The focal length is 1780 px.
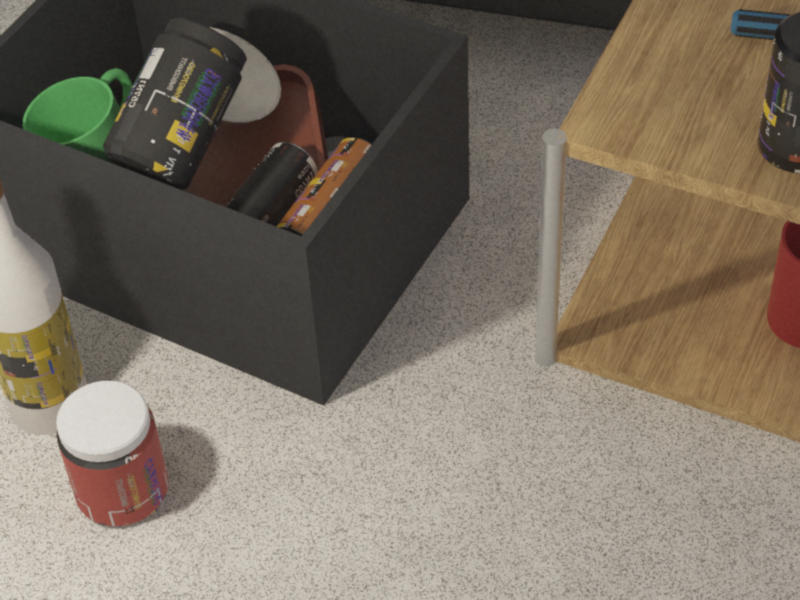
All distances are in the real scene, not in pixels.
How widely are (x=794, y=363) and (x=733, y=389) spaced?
2.62 inches

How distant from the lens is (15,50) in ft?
5.59

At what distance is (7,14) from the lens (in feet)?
6.72

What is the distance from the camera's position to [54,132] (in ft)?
5.71

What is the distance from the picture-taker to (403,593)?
5.020 ft

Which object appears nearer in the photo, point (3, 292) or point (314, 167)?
point (3, 292)

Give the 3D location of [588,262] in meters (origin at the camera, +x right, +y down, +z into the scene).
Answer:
(0.188, -0.037, 1.769)

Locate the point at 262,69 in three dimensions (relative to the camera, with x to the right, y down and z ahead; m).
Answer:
(-0.136, -0.228, 1.761)

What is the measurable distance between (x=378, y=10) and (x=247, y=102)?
0.16m

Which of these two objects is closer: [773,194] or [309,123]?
[773,194]

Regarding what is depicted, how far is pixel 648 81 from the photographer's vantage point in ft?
4.95

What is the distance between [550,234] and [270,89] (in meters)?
0.36

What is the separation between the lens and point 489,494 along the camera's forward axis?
159.3 centimetres

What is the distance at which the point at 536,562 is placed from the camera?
154.5 cm

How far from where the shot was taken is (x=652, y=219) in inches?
70.06

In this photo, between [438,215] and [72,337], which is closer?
[72,337]

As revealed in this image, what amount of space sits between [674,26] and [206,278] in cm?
47.3

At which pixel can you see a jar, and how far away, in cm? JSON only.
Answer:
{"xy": [176, 103], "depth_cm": 158.6}
